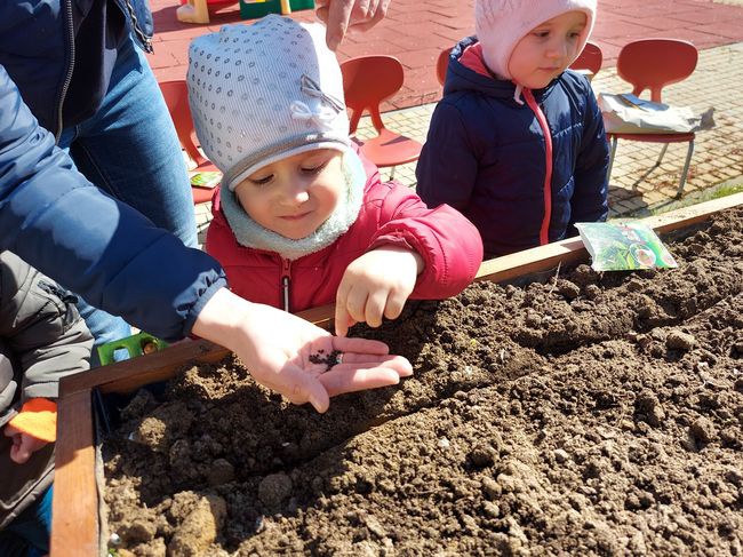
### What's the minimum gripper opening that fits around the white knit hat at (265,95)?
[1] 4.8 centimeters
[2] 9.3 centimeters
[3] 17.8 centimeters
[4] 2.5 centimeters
3

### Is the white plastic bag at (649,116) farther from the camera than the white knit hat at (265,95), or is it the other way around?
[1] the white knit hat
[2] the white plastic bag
2

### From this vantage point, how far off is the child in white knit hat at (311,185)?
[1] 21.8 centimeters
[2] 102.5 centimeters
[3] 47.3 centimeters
2

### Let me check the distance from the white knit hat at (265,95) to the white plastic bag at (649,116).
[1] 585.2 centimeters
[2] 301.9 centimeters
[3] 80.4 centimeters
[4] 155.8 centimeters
4

